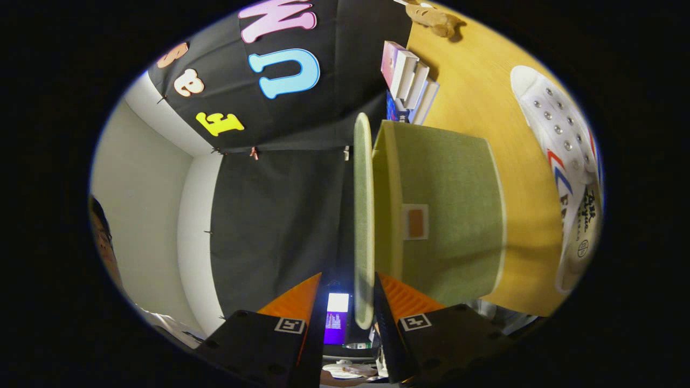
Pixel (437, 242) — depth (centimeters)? 17.2 cm
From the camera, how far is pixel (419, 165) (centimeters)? 18.7 cm
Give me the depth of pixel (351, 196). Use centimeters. 103.1 cm
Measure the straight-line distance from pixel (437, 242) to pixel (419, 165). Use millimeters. 101 mm
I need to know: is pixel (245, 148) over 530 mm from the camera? Yes
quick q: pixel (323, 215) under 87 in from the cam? Yes
